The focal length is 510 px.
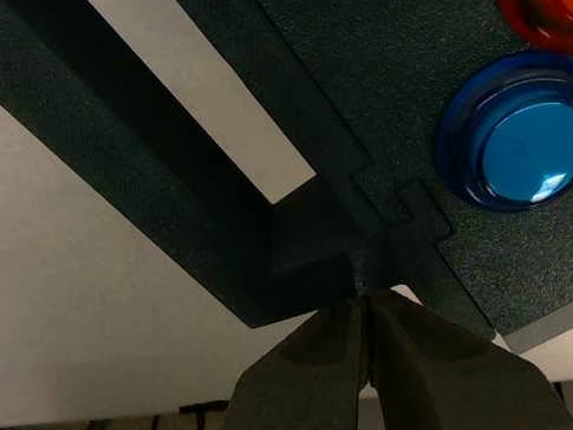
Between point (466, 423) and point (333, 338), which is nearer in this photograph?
point (466, 423)

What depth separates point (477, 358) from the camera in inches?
3.39

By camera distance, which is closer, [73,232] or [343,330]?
[343,330]

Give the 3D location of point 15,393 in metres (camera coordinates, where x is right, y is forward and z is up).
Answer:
(-0.137, 0.271, -0.091)

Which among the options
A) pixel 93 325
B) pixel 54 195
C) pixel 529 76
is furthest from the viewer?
pixel 93 325

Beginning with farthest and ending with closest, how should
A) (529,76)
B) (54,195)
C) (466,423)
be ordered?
(54,195), (529,76), (466,423)

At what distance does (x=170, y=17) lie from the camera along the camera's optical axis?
17.5 centimetres

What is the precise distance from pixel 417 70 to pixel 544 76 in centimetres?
2.3

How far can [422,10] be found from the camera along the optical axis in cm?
9.0

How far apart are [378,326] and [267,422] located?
0.05 metres

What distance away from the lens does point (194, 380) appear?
0.878 feet

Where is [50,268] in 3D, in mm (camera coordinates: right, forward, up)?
(-101, 229, -23)

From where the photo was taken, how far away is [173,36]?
7.02 inches

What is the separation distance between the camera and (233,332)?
0.25 m

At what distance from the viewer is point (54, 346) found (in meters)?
0.25

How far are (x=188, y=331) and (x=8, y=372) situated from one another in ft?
0.31

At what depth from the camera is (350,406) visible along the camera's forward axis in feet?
0.24

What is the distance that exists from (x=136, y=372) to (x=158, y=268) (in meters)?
0.07

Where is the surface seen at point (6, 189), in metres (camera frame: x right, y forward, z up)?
(-0.108, 0.208, 0.010)

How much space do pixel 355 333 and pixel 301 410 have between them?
0.100ft

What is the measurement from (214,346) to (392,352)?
16.6cm

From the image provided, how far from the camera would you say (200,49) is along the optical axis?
7.10 inches

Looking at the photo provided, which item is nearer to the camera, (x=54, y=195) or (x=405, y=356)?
(x=405, y=356)
